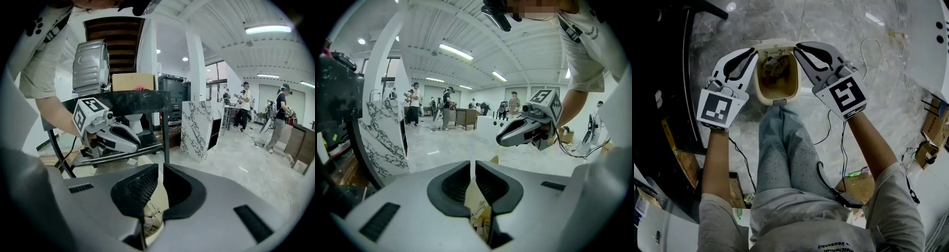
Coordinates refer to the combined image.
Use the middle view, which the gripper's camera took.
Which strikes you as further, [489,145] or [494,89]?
[494,89]

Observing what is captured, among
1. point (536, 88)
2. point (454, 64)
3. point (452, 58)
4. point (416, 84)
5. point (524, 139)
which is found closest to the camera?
point (524, 139)

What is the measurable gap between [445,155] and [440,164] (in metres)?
0.231

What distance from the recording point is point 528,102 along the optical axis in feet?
0.596

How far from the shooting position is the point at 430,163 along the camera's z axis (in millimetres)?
880

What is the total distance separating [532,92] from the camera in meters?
3.914

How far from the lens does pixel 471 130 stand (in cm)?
286.5

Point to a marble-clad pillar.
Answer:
[381, 132]

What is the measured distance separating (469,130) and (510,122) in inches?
102.85

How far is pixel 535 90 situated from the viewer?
3797 mm

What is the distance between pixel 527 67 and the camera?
2.576 m

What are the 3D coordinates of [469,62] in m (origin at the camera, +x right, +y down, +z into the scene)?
(-0.230, -2.901, 2.946)

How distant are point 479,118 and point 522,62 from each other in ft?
10.254

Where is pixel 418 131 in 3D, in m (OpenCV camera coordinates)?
(-1.737, 0.235, 1.998)

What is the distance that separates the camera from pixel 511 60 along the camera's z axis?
2.399m

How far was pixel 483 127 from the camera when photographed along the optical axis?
2259 millimetres

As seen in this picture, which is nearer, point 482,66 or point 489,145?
point 489,145

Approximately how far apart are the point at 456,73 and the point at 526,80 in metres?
4.219
